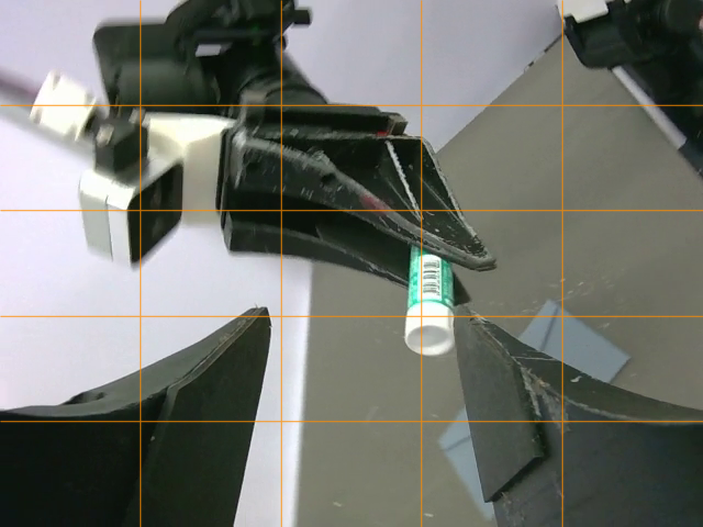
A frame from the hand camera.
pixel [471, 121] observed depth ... 759 millimetres
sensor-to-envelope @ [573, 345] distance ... 439 millimetres
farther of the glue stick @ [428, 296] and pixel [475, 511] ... pixel [475, 511]
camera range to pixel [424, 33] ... 705 millimetres
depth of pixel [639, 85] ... 502 millimetres
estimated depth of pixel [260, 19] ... 247 millimetres
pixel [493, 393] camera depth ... 102 millimetres
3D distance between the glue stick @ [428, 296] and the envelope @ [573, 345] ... 337 millimetres
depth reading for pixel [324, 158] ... 192 millimetres
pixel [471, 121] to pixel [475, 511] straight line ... 606 millimetres
